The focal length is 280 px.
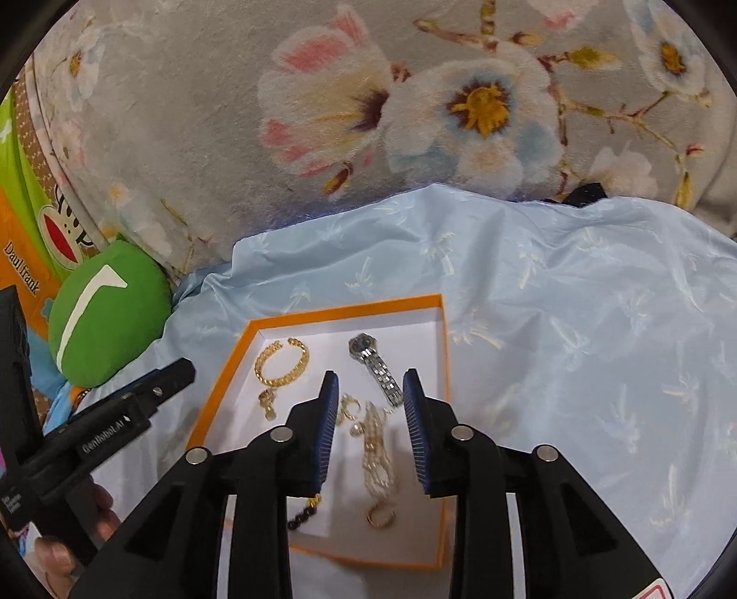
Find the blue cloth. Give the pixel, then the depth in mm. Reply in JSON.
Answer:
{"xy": [599, 369], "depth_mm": 163}

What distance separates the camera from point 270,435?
0.074 metres

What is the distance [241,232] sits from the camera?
409 mm

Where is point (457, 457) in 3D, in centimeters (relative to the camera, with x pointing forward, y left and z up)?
(7.0, -2.4, -4.1)

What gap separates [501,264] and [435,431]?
0.658 feet

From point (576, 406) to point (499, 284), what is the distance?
123 millimetres

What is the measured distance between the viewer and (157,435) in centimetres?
23.7

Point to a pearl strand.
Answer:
[378,454]

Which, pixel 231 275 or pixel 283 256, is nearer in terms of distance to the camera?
pixel 283 256

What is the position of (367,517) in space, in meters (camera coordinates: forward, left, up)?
(0.145, 0.002, -0.131)

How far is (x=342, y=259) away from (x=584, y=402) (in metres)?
0.289

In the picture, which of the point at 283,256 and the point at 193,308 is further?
the point at 193,308

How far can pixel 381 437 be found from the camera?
7.01 inches

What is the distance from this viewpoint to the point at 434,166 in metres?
0.302

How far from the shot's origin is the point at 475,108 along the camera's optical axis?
23.1 centimetres

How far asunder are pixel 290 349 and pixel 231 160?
0.866 feet

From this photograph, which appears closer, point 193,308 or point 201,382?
point 201,382

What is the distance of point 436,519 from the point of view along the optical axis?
0.133 meters

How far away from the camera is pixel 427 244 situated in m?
0.288
